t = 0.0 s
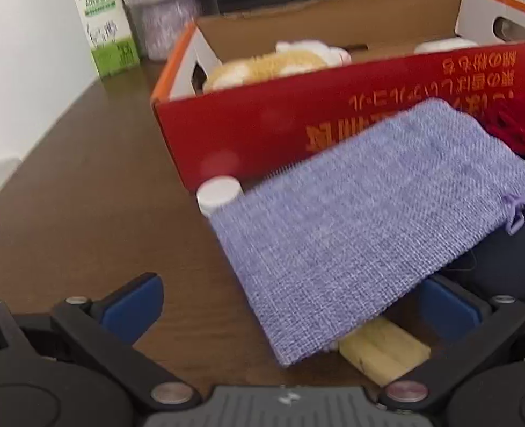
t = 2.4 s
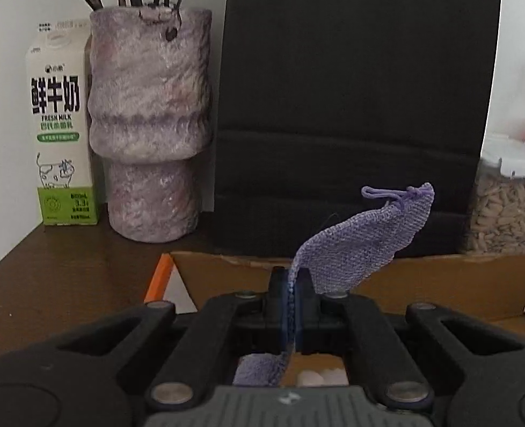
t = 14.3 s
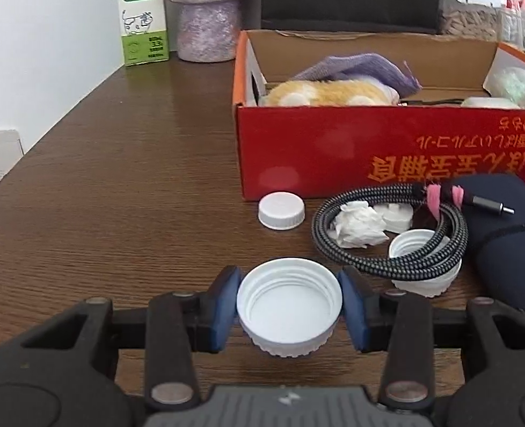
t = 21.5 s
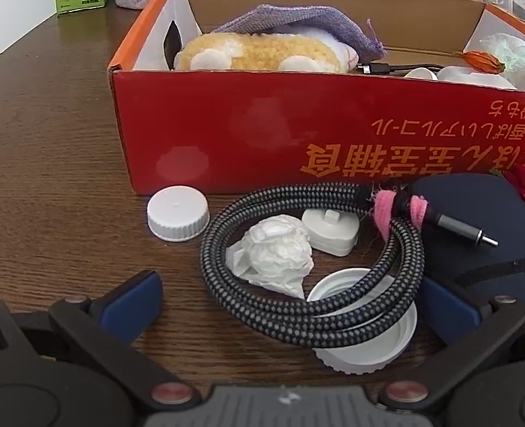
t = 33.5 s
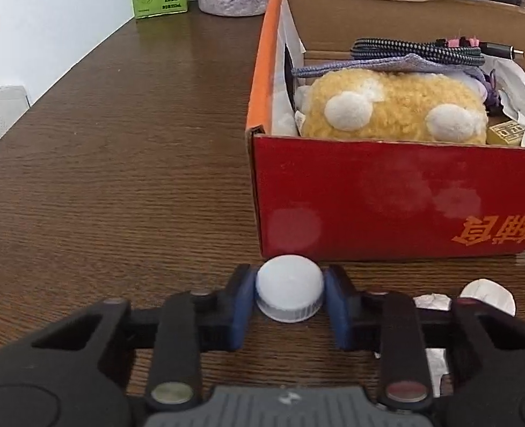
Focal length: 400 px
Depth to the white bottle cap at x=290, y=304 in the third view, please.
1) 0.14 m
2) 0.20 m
1) 0.14 m
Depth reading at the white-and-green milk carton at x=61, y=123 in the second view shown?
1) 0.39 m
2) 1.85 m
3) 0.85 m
1) 0.39 m
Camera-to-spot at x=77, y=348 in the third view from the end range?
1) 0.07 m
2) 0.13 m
1) 0.07 m
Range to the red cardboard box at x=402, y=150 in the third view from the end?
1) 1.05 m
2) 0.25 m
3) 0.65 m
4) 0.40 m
2) 0.25 m
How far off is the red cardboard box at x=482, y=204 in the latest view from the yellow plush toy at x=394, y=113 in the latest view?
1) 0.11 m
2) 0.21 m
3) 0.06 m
3) 0.06 m
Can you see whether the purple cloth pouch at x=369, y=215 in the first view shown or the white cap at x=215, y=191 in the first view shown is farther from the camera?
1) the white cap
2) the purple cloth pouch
1) the white cap
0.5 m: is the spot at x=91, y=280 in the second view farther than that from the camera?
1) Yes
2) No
2) No
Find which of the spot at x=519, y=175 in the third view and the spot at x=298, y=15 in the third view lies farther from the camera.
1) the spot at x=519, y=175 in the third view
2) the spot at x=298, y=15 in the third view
2) the spot at x=298, y=15 in the third view
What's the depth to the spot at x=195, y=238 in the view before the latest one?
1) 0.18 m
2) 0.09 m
1) 0.18 m
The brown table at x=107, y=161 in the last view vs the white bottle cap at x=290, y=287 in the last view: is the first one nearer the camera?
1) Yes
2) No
2) No
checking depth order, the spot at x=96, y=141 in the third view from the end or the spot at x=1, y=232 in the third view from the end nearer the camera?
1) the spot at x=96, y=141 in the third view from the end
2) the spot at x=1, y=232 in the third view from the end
2) the spot at x=1, y=232 in the third view from the end
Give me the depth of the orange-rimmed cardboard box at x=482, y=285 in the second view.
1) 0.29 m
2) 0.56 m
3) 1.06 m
1) 0.29 m
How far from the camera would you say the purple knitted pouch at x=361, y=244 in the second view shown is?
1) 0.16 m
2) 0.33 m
1) 0.16 m
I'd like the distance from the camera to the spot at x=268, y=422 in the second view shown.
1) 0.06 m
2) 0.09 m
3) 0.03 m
1) 0.06 m
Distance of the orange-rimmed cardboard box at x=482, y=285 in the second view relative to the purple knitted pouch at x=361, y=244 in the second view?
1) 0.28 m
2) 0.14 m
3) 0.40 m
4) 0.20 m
4) 0.20 m
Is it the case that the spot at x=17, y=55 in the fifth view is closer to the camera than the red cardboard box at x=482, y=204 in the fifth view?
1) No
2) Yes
1) No
